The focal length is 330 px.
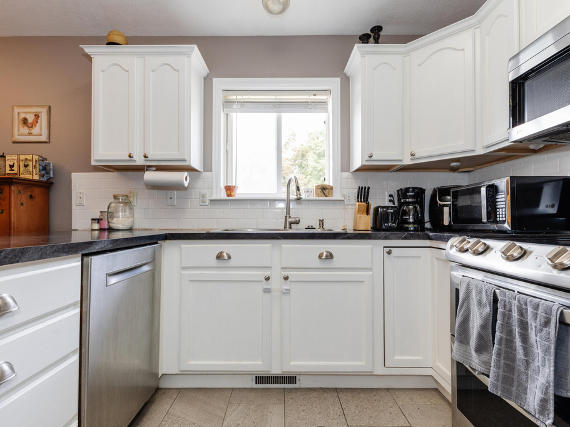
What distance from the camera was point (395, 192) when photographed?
102 inches

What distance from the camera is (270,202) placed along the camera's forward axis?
260 cm

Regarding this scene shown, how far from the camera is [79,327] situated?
3.66 ft

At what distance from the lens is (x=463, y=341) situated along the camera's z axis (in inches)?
50.6

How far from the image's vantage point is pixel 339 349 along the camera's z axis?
6.14ft

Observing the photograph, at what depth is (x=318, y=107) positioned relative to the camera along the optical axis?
9.01 feet

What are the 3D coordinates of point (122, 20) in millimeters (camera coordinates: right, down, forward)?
(-1212, -1441, 2469)

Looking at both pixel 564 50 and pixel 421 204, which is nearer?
pixel 564 50

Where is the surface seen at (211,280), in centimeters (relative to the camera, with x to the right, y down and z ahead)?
(-41, 38, 187)

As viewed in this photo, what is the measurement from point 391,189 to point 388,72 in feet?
2.77

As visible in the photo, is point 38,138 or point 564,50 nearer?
point 564,50

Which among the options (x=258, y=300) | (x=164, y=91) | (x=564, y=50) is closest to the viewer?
(x=564, y=50)

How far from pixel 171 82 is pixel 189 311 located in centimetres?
153

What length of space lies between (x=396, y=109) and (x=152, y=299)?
1.94 meters

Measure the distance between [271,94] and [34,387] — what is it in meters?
2.42

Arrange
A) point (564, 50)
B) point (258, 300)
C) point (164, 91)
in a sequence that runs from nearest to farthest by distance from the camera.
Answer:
point (564, 50) < point (258, 300) < point (164, 91)

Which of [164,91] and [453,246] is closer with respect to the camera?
[453,246]

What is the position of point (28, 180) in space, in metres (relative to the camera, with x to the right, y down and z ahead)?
(-1.85, -0.24, 2.37)

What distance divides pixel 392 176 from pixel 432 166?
290 millimetres

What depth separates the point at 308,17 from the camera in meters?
2.45

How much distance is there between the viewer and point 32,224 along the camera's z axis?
94.9 inches

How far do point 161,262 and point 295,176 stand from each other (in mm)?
1111

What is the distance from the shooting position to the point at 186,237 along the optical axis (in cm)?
187
